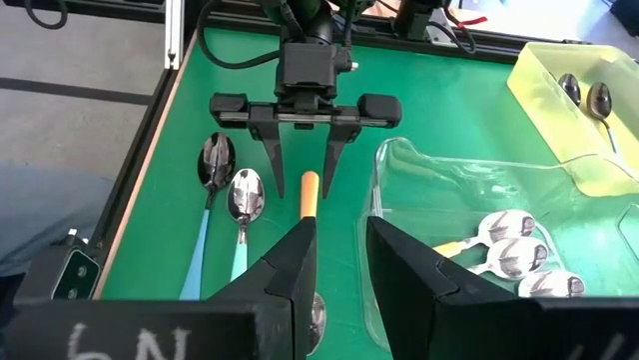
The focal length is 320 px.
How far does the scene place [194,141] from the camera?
38.7cm

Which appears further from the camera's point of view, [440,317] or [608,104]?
[608,104]

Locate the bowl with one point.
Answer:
(319, 315)

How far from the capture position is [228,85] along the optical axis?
1.481 ft

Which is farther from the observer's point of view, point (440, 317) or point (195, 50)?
point (195, 50)

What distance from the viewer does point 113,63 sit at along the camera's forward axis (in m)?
1.550

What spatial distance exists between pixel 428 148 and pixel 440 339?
0.400m

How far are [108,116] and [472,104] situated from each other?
1.418 metres

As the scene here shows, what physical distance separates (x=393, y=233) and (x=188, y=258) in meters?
0.265

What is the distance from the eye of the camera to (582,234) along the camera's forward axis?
38.4 centimetres

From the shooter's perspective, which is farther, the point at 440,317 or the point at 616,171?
the point at 616,171

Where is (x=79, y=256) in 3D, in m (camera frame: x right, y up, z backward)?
(-0.187, -0.062, -0.253)

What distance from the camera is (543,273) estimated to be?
0.321 m

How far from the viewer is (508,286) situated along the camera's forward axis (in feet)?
1.076

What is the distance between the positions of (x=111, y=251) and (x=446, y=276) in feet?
1.057

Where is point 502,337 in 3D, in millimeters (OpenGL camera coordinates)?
(25, -22, -44)

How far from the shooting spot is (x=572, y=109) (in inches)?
16.80

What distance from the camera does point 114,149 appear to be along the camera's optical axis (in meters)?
1.266
